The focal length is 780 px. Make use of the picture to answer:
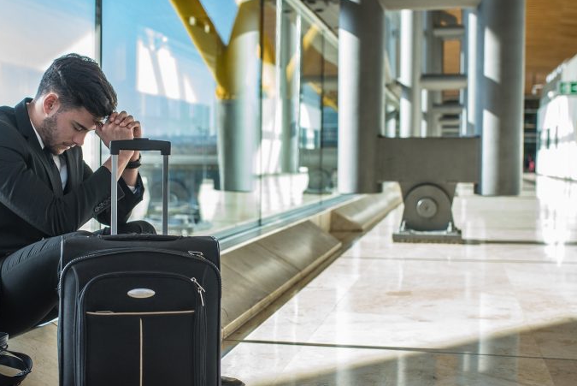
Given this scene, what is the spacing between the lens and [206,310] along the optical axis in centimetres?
230

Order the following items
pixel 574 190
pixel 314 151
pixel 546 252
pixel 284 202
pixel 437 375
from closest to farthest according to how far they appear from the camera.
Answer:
1. pixel 437 375
2. pixel 546 252
3. pixel 284 202
4. pixel 314 151
5. pixel 574 190

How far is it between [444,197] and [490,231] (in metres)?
1.79

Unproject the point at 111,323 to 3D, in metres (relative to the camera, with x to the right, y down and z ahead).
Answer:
(-0.51, 0.37, 2.19)

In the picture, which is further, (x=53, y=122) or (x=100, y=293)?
(x=53, y=122)

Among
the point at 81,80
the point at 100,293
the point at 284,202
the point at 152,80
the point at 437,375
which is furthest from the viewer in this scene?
the point at 284,202

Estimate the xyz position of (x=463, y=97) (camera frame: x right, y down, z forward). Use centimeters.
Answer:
(453, -248, 2053)

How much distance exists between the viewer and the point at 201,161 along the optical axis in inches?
258

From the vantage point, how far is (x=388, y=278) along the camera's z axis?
650 cm

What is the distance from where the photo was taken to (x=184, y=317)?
7.35 ft

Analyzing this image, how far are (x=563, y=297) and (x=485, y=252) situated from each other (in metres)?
2.72

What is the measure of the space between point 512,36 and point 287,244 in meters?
3.47

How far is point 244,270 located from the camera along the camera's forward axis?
537 cm

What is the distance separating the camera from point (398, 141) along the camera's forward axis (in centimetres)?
883

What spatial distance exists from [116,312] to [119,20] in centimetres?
297

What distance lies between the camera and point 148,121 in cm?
521

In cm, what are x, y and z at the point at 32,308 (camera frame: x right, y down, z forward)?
(-90, 41, 267)

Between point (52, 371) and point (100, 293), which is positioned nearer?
point (100, 293)

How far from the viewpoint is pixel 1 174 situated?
2.50 m

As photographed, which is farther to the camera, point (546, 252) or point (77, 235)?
point (546, 252)

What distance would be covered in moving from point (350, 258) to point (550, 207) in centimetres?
944

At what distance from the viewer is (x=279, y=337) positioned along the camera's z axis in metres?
4.23

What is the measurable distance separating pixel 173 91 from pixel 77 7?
3.68ft
